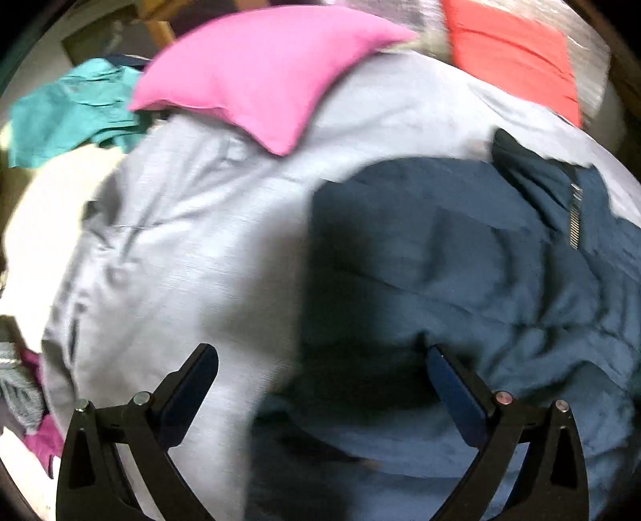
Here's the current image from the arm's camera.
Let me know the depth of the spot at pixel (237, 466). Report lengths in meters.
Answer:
approx. 0.134m
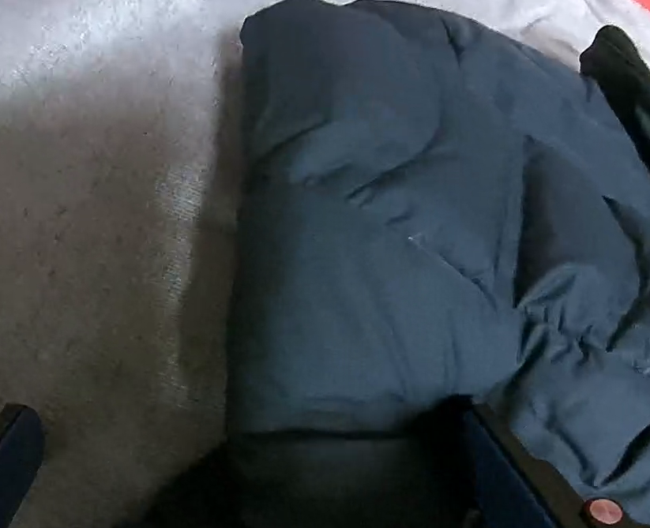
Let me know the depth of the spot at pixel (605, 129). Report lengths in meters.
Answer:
approx. 0.200m
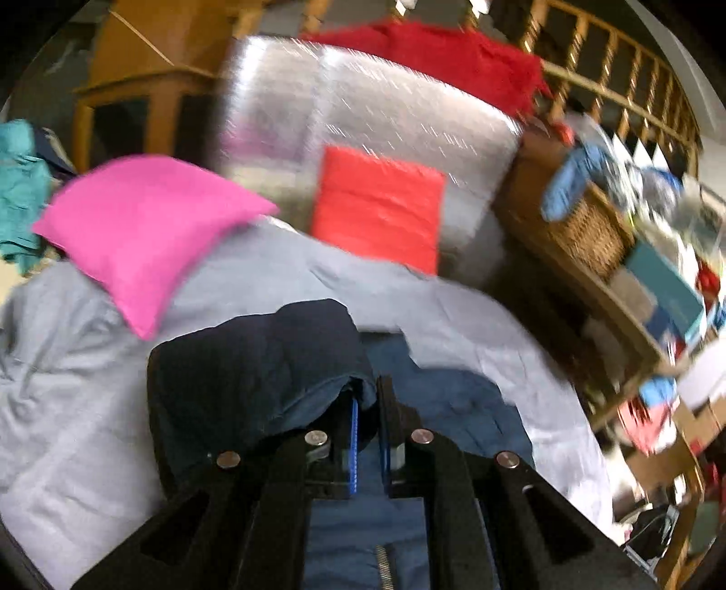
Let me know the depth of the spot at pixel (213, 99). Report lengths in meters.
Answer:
approx. 0.592m
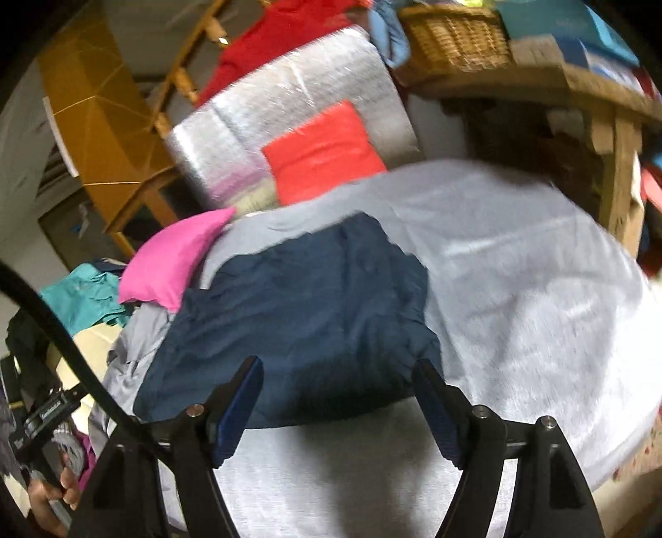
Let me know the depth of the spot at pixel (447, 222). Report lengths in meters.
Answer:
approx. 0.403m
